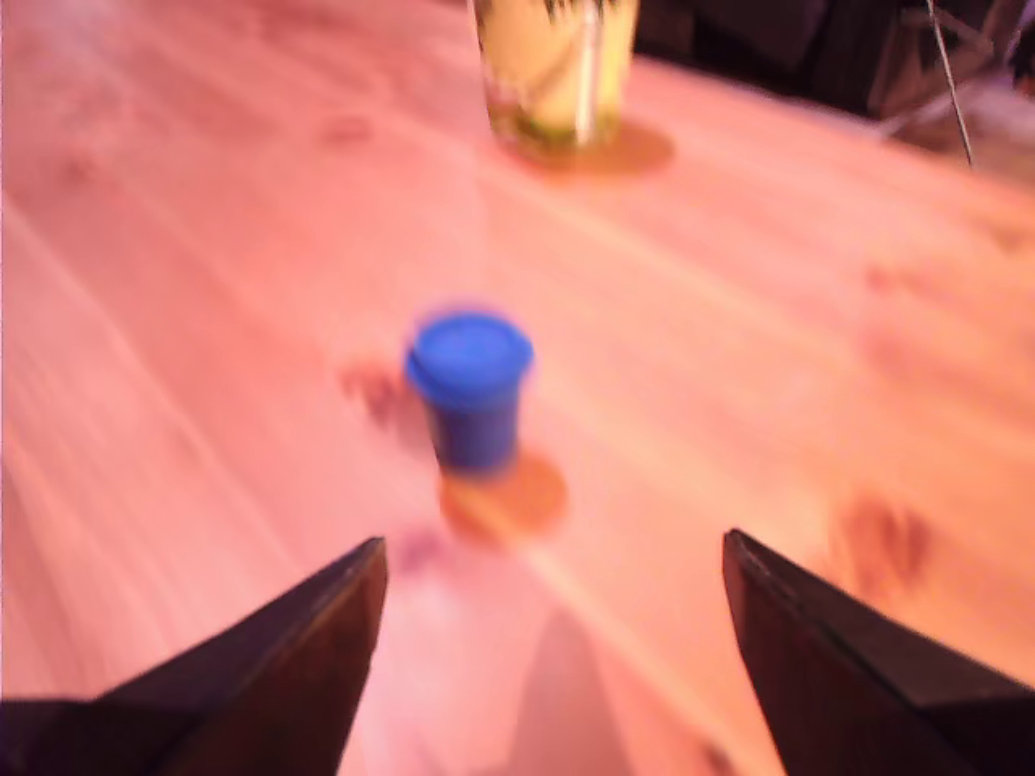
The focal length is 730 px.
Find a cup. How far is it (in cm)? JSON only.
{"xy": [469, 359], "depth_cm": 19.3}
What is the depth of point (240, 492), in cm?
21.3
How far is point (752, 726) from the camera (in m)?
0.162
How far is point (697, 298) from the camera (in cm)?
28.3
